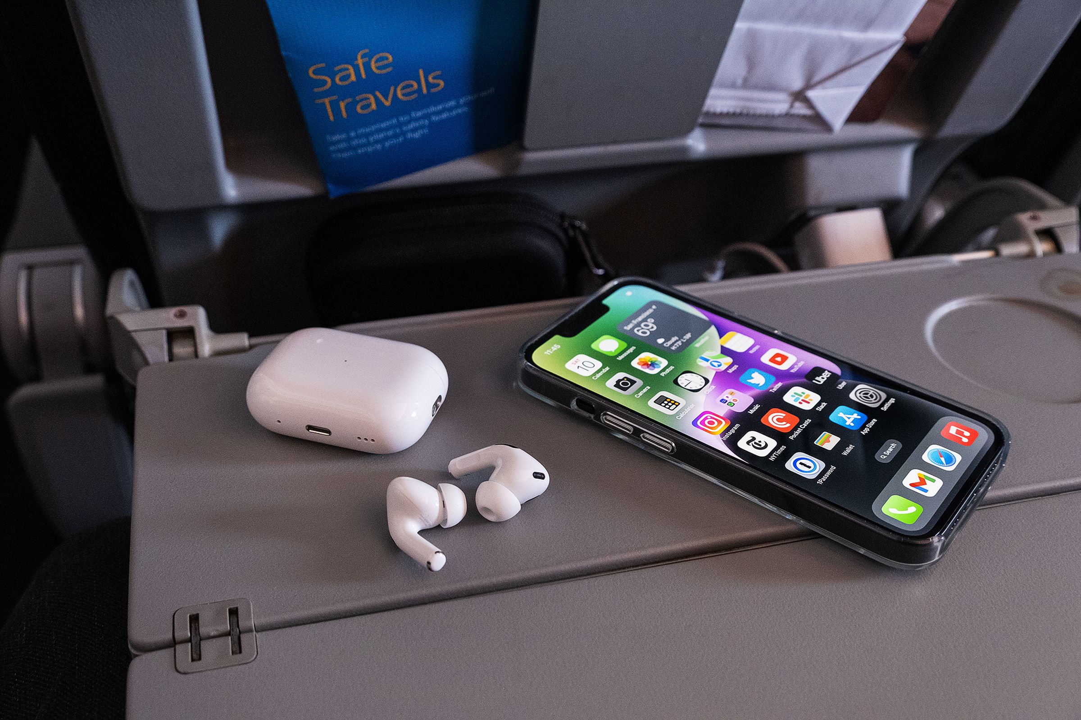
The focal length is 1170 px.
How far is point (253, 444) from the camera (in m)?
0.344
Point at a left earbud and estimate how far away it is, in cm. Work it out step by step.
Pixel: (422, 516)
Opposite edges: (420, 564), (423, 483)
Size in the image = sqrt((423 - 420)^2 + (564 - 483)^2) = 81 px
Real size: about 2.2 cm
Distance from the camera = focal length * real size / size in the image = 1170 * 2.2 / 81 = 31.8 cm
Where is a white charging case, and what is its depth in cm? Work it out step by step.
Pixel: (347, 390)
Opposite edges: (247, 385), (444, 394)
Size in the image = sqrt((444 - 247)^2 + (394 - 385)^2) = 197 px
Real size: about 5.7 cm
Distance from the camera = focal length * real size / size in the image = 1170 * 5.7 / 197 = 33.9 cm
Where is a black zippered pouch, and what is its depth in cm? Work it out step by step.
Pixel: (447, 258)
Opposite edges: (307, 269), (595, 247)
Size in the image = sqrt((595 - 307)^2 + (269 - 247)^2) = 289 px
Real size: about 10.3 cm
Distance from the camera = focal length * real size / size in the image = 1170 * 10.3 / 289 = 41.7 cm
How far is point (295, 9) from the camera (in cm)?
34.2
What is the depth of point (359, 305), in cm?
42.2
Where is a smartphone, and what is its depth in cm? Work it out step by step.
Pixel: (770, 416)
Opposite edges: (541, 334), (977, 498)
Size in the image = sqrt((977 - 541)^2 + (498 - 334)^2) = 466 px
Real size: about 13.9 cm
Distance from the camera = focal length * real size / size in the image = 1170 * 13.9 / 466 = 34.9 cm
